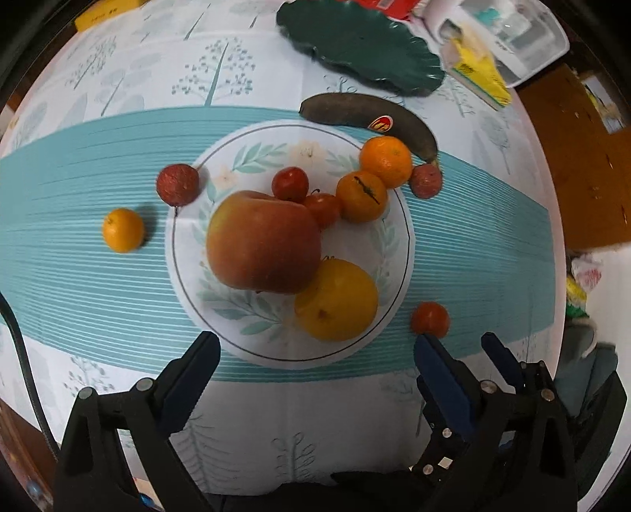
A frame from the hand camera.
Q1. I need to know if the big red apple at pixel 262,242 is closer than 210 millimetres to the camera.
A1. yes

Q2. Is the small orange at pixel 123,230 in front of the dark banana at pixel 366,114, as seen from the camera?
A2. yes

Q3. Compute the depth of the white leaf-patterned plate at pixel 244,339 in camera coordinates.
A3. 164 millimetres

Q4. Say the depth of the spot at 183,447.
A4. 140 millimetres

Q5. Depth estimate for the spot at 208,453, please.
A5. 145 millimetres

